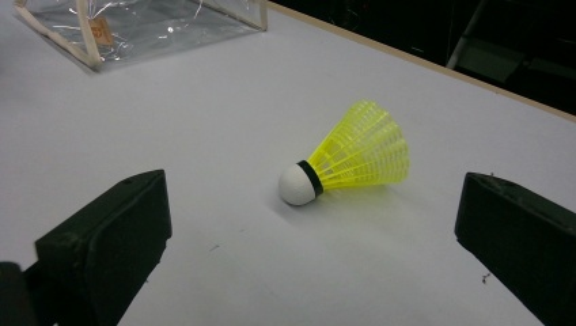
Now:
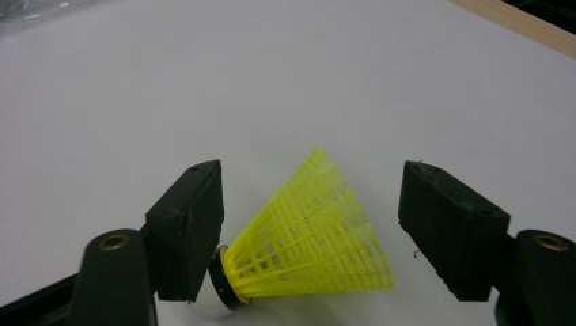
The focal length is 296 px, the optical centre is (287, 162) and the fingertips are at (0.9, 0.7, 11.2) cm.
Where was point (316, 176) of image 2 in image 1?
[367, 114]
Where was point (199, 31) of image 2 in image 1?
[246, 70]
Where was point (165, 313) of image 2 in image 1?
[258, 204]
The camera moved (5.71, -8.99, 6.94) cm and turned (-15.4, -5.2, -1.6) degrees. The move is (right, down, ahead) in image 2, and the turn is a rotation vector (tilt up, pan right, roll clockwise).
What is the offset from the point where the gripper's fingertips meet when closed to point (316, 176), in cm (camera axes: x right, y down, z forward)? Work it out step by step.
Match in image 1: (367, 114)
Lens distortion: small
With the camera's turn undone = (367, 114) rotated by (15.4, 5.2, 1.6) degrees = (408, 26)
Shift in y = 26 − 176 = -150 px
Pixels from centre = 26 − 162 = -136 px
Depth = (focal length × move down − pixels from centre × move ahead) ÷ shift = (296 × (-8.99) − (-136) × 6.94) ÷ (-150) = (-2661.04 − (-943.84)) ÷ (-150) = -1717.2 ÷ (-150) = 11.4 cm
Right of the camera = (x − centre x) × depth ÷ focal length = (316 − 287) × 11.4 ÷ 296 = 1.1 cm
Down from the camera = (y − centre y) × depth ÷ focal length = (176 − 162) × 11.4 ÷ 296 = 0.5 cm
Offset = (right, down, depth) − fingertips = (1.1, 0.5, 11.4) − (0.9, 0.7, 11.2) = (0.2, -0.2, 0.2) cm
Is that point where the fingertips would close? yes
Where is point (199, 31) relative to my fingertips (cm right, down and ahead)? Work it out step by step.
Match in image 1: (246, 70)
Lens distortion: small
With the camera's turn undone = (246, 70) rotated by (15.4, 5.2, 1.6) degrees = (274, -27)
Shift in x = 274 − 199 = 75 px
Pixels from centre = 274 − 287 = -13 px
Depth = (focal length × move right − pixels from centre × move ahead) ÷ shift = (296 × 5.71 − (-13) × 6.94) ÷ 75 = (1690.16 − (-90.22)) ÷ 75 = 1780.38 ÷ 75 = 23.7 cm
Right of the camera = (x − centre x) × depth ÷ focal length = (199 − 287) × 23.7 ÷ 296 = -7.0 cm
Down from the camera = (y − centre y) × depth ÷ focal length = (31 − 162) × 23.7 ÷ 296 = -10.5 cm
Offset = (right, down, depth) − fingertips = (-7.0, -10.5, 23.7) − (0.9, 0.7, 11.2) = (-7.9, -11.2, 12.5) cm
Is that point where the fingertips would close? no
